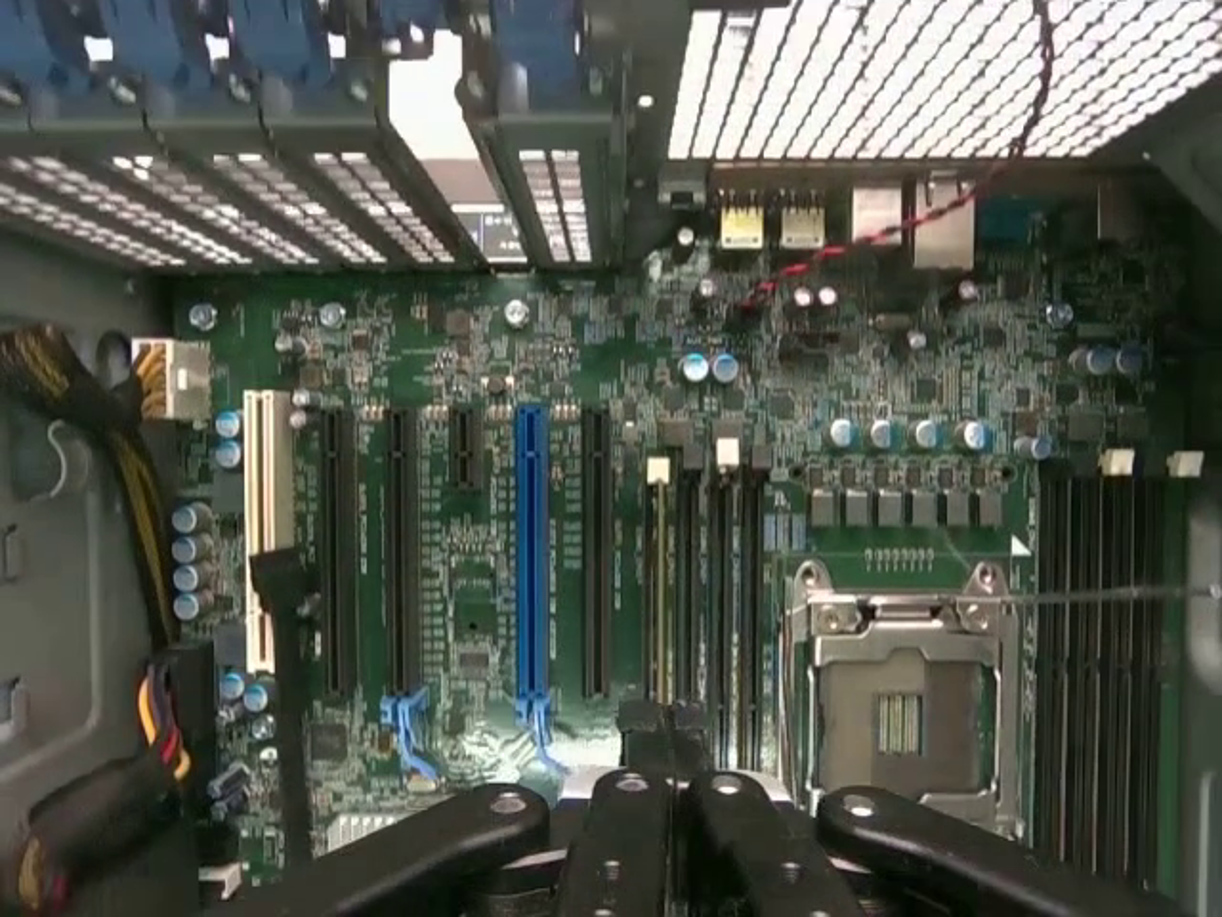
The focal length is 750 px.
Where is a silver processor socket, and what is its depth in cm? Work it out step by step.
Position in the image: (896, 707)
Opposite edges: (784, 694), (1017, 699)
Apparent span = sqrt((1017 - 784)**2 + (699 - 694)**2) = 233 px
True span ~ 7.6 cm
Depth = focal length * true span / apparent span = 750 * 7.6 / 233 = 24.5 cm
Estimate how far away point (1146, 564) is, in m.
0.238
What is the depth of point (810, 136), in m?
0.188
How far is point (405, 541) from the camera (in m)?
0.239
